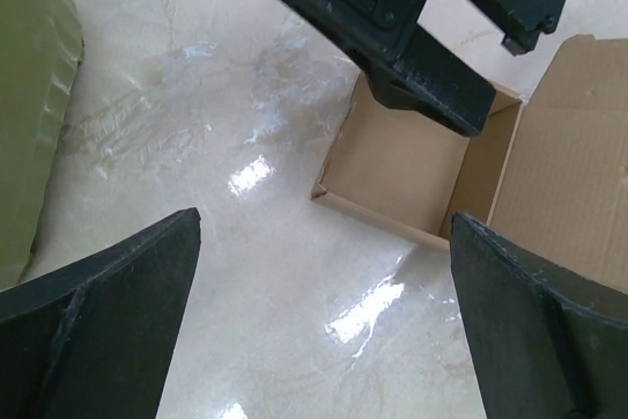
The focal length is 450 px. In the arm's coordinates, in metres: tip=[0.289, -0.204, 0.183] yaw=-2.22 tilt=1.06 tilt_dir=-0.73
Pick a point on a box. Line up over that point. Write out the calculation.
Box: pixel (588, 175)
Spot straight below the gripper: (295, 231)
Gap right in the image ≈ 0.159 m
Gap up in the image ≈ 0.029 m
Image right, in the arm's axes = (cos(yaw), sin(yaw)) = (cos(-2.22), sin(-2.22)) = (-0.605, -0.797)
Image up, in the arm's axes = (-sin(yaw), cos(yaw)) = (0.797, -0.605)
Move = gap right * image right + gap up * image up = 0.159 * (-0.605, -0.797) + 0.029 * (0.797, -0.605) = (-0.073, -0.144) m
Target = tip + move = (0.289, -0.204) + (-0.073, -0.144) = (0.216, -0.348) m
Distance to move = sqrt((-0.073)^2 + (-0.144)^2) = 0.161 m
Lined up before moving (within 0.02 m)? 0.161 >= 0.02, so no
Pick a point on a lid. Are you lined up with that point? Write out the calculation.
Lid: pixel (600, 196)
Spot straight below the gripper: (295, 231)
Gap right in the image ≈ 0.160 m
Gap up in the image ≈ 0.017 m
Image right, in the arm's axes = (cos(yaw), sin(yaw)) = (cos(-2.22), sin(-2.22)) = (-0.605, -0.797)
Image up, in the arm's axes = (-sin(yaw), cos(yaw)) = (0.797, -0.605)
Move = gap right * image right + gap up * image up = 0.160 * (-0.605, -0.797) + 0.017 * (0.797, -0.605) = (-0.083, -0.138) m
Target = tip + move = (0.289, -0.204) + (-0.083, -0.138) = (0.206, -0.342) m
Distance to move = sqrt((-0.083)^2 + (-0.138)^2) = 0.161 m
Lined up (within 0.02 m)? 0.161 >= 0.02, so no
